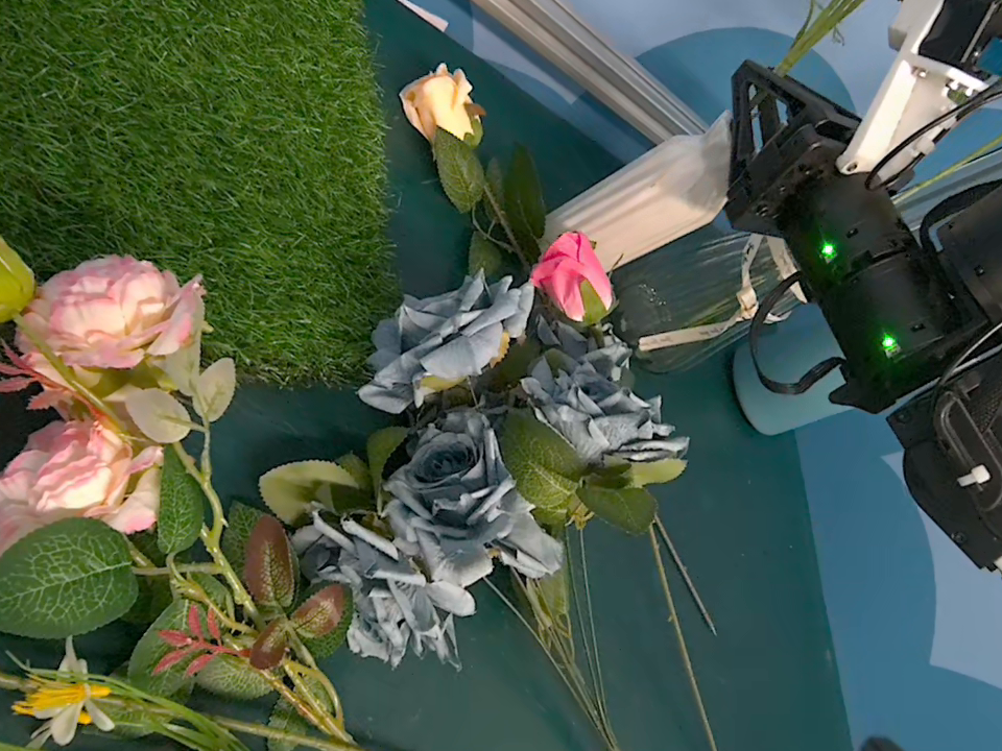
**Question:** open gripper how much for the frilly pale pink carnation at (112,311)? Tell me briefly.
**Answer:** That'd be about 3.8 cm.

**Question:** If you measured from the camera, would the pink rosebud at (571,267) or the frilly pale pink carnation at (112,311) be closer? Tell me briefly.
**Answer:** The frilly pale pink carnation is closer to the camera.

